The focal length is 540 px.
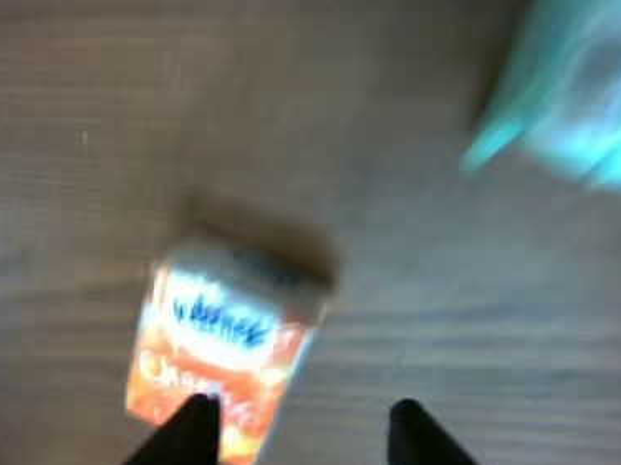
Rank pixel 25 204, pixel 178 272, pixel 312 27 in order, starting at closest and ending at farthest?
pixel 312 27, pixel 178 272, pixel 25 204

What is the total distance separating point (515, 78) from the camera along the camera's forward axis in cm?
12.8

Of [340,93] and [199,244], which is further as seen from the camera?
[199,244]

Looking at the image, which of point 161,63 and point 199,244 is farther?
point 199,244

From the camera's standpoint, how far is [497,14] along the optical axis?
4.85 inches

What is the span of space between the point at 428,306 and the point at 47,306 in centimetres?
15.6

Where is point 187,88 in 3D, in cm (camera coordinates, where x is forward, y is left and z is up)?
(15.5, 3.6, 4.2)

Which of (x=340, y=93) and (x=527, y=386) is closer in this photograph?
(x=340, y=93)

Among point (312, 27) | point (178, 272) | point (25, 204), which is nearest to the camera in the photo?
point (312, 27)

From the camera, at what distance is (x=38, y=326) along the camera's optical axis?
22.9 cm

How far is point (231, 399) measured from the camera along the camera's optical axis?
172mm

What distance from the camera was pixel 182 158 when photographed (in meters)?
0.167

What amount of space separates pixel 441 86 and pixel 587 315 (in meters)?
0.077

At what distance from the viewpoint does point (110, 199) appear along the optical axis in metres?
0.184

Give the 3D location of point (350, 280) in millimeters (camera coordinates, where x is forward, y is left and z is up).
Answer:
(170, -12, -15)

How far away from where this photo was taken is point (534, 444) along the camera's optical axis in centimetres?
17.9

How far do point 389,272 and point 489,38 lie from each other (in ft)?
0.235

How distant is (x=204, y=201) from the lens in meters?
0.172

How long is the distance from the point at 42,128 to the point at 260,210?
80 millimetres

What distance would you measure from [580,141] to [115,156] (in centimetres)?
13.7

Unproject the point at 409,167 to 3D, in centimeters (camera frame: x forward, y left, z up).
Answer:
(14.7, -2.7, 1.8)

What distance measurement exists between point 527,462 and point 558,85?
0.128 metres

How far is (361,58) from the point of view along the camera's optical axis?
0.450 ft
